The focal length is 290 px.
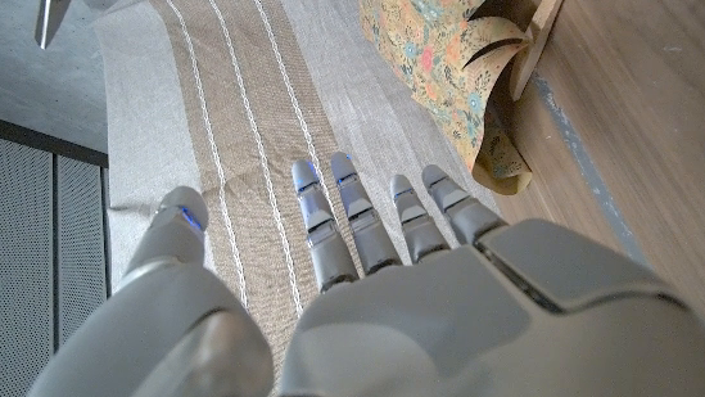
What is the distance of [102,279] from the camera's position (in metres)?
1.31

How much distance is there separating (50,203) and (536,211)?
1.74m

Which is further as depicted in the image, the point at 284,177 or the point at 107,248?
the point at 107,248

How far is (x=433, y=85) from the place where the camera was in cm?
31.0

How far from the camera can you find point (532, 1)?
220 mm

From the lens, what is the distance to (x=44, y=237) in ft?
3.77

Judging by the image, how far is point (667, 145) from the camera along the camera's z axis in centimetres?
16.1

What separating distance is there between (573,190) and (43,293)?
5.477ft

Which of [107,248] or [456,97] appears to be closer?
[456,97]

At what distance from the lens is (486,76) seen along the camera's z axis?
230 millimetres

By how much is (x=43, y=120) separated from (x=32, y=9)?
1.773 ft

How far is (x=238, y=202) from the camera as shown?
0.61 metres

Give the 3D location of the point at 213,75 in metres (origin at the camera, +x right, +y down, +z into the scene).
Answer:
(-0.350, -0.286, 0.710)

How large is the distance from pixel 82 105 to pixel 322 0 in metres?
1.20

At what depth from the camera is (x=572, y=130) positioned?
0.23 meters

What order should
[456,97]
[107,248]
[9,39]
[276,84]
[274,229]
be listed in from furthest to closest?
[107,248], [9,39], [276,84], [274,229], [456,97]

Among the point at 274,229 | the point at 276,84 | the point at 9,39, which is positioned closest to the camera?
the point at 274,229

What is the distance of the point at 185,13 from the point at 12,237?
1.05 metres

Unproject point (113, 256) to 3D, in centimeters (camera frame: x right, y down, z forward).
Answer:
(-56.4, 12.5, 66.6)

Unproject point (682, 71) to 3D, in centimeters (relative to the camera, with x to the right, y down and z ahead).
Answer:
(15.9, -5.7, 14.1)

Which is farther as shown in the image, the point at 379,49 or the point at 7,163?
the point at 7,163

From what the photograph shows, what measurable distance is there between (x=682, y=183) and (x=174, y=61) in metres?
0.95

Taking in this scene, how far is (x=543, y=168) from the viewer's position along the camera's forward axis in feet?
0.98
